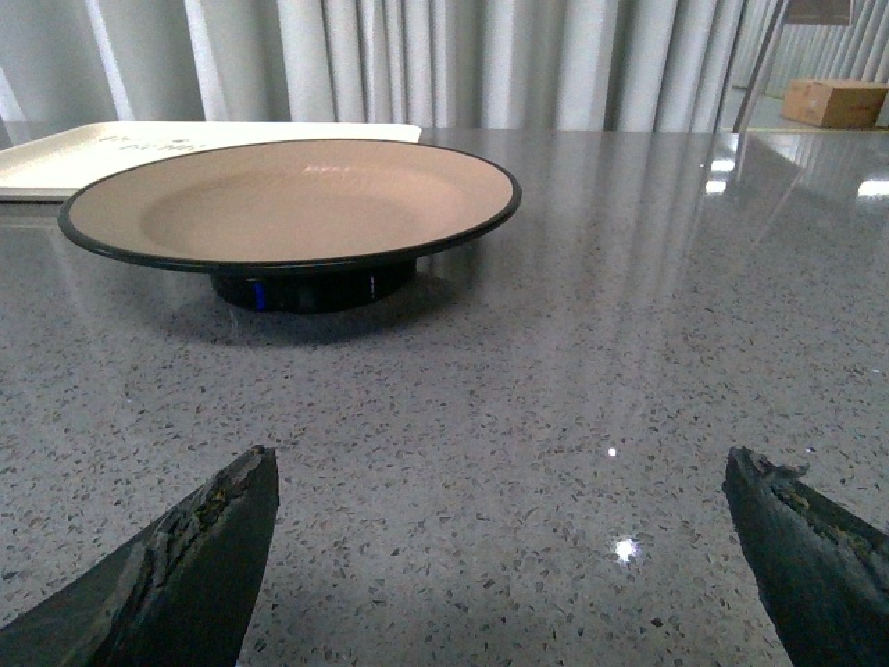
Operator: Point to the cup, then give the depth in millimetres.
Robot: This photo doesn't show any cup.
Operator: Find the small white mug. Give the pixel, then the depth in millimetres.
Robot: I'd need a view that shows the small white mug, and this one doesn't.
